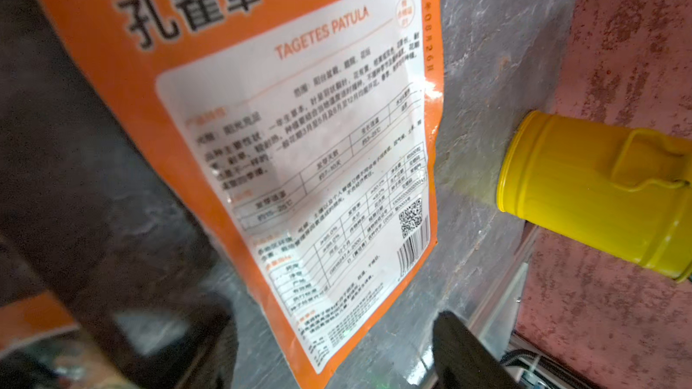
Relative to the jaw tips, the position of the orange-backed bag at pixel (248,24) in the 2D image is higher.
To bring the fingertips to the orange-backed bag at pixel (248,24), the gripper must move 2.0 centimeters left, 8.4 centimeters up and 1.4 centimeters forward.
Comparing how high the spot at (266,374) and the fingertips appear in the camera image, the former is lower.
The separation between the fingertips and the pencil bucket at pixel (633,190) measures 21.2 centimeters.
